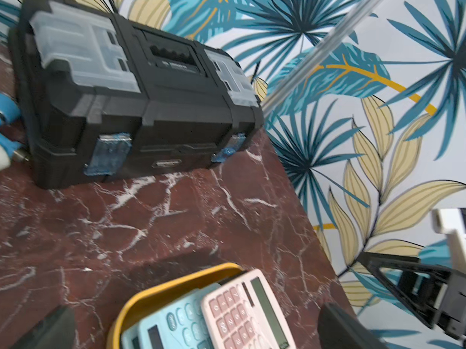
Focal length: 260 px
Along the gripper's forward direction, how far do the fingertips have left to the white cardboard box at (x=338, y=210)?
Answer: no white cardboard box in view
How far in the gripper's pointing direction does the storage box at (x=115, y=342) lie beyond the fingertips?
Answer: approximately 10.7 cm
